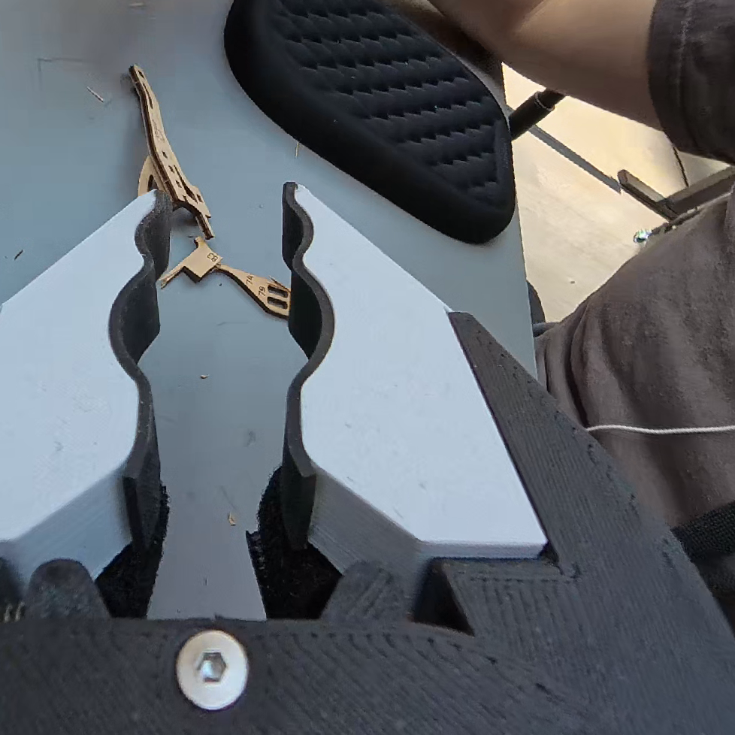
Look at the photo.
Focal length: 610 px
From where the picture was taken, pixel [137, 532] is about 3.0 in away.
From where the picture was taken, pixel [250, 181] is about 9.4 in away.
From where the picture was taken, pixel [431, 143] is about 11.9 in away.
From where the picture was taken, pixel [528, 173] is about 81.7 in away.
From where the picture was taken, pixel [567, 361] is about 14.8 in away.
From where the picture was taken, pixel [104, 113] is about 7.8 in away.
